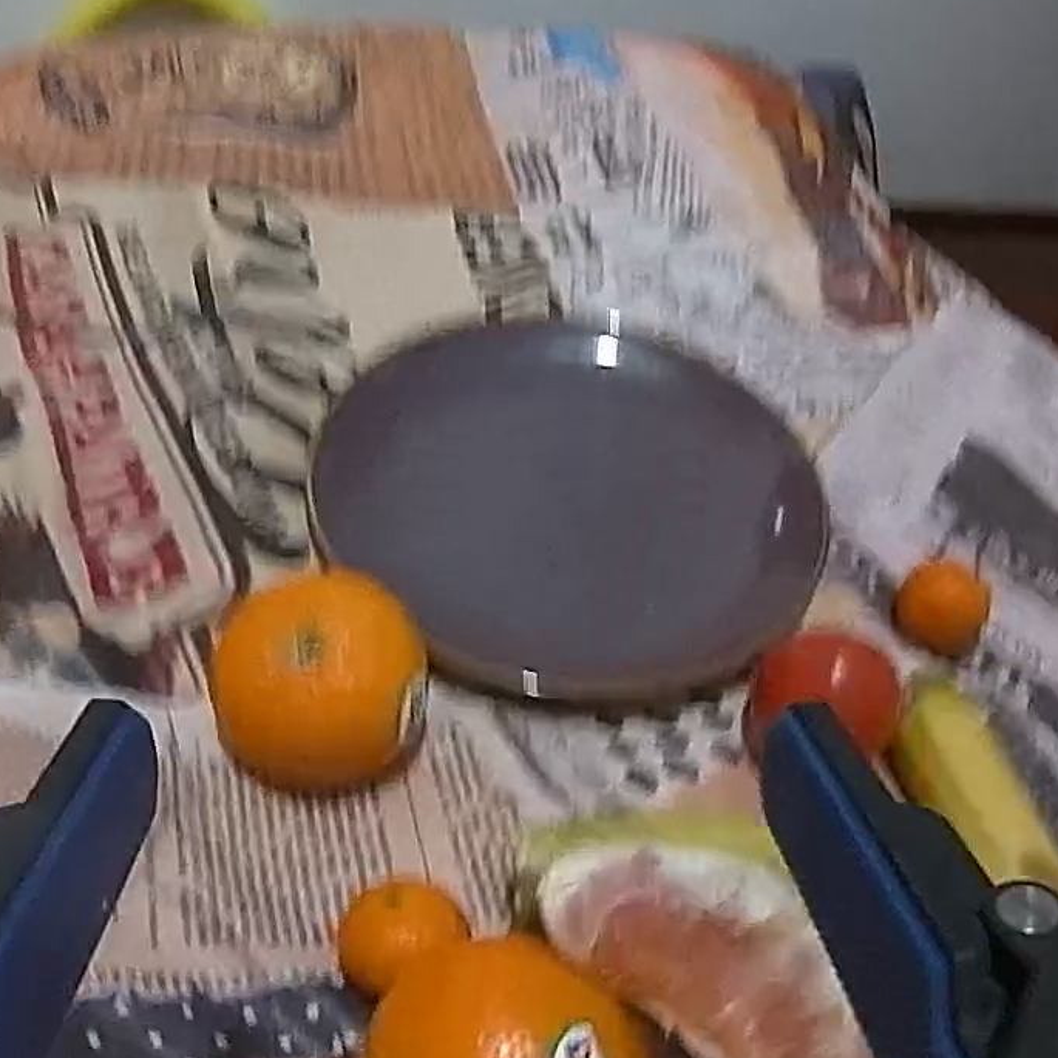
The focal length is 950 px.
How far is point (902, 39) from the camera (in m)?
1.556
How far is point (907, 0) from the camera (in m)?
1.504
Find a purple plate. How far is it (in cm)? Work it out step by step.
Position in the image: (592, 516)
Opposite edges: (316, 450), (819, 576)
Apparent size = √((819 − 316)² + (576 − 450)²) = 519 px
Physical size ≈ 19.0 cm
Depth = focal length × physical size / apparent size = 950 × 19.0 / 519 = 34.8 cm
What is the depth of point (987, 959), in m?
0.064
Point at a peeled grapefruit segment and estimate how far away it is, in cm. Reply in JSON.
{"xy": [686, 913], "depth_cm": 18.6}
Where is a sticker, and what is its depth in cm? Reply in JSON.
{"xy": [575, 1052], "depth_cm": 15.8}
